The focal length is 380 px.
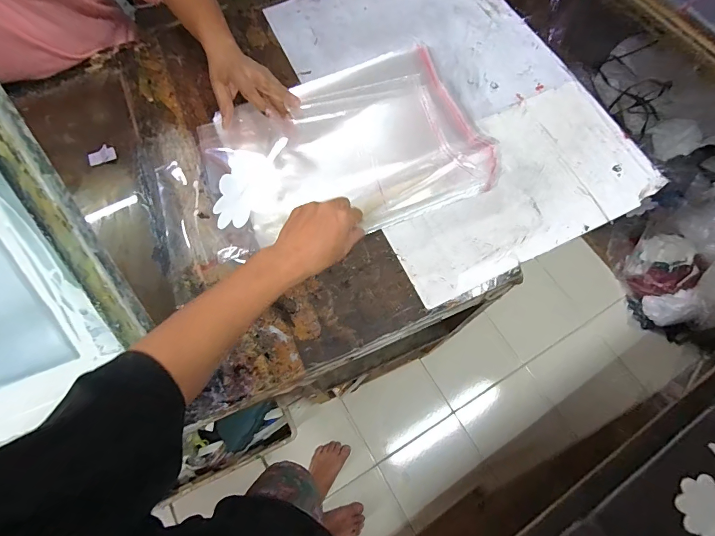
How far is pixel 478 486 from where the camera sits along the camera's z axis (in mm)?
1191

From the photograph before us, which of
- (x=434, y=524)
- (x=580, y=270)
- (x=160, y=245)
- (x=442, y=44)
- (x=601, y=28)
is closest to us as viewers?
(x=160, y=245)

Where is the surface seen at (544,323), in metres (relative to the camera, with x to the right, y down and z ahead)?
(0.710, 0.211, 1.436)

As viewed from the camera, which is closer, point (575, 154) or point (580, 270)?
point (575, 154)

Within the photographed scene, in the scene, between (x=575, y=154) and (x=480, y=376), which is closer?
(x=575, y=154)

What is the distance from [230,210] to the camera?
552 mm

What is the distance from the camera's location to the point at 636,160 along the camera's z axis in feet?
2.15

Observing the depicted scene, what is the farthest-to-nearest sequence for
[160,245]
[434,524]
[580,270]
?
[580,270] > [434,524] > [160,245]

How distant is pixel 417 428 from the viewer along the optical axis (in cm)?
133.5

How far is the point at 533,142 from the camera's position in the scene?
66.3 cm

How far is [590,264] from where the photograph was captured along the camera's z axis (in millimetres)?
1396

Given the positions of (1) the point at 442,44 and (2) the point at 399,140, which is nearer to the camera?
(2) the point at 399,140

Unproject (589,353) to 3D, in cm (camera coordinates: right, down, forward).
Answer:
(86.2, 31.8, 140.4)

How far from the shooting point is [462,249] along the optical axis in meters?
0.58

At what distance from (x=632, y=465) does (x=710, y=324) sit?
81.6 cm

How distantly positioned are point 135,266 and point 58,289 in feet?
0.52

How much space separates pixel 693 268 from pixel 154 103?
1744 mm

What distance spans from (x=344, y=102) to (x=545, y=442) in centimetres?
122.1

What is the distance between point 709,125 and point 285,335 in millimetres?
1922

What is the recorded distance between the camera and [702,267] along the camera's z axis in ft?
4.40

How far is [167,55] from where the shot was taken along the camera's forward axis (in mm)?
769

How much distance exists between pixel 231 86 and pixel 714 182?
73.40 inches

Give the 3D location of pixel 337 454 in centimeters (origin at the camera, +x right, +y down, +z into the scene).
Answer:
(-6.3, 59.5, 120.6)
